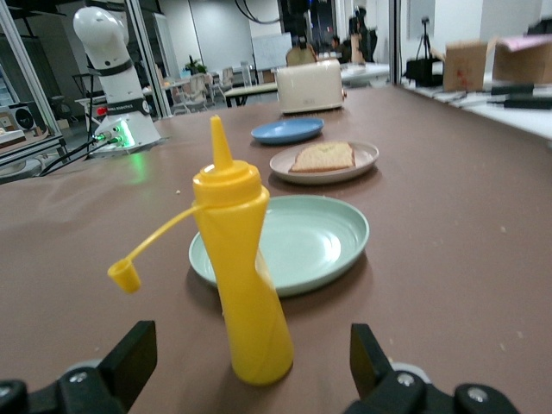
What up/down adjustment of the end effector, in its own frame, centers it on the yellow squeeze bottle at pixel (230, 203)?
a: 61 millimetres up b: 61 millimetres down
a

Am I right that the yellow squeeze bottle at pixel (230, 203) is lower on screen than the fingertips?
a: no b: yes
a

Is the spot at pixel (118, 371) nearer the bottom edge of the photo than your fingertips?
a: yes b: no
a

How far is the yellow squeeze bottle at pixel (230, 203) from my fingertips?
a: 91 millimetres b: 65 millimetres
b

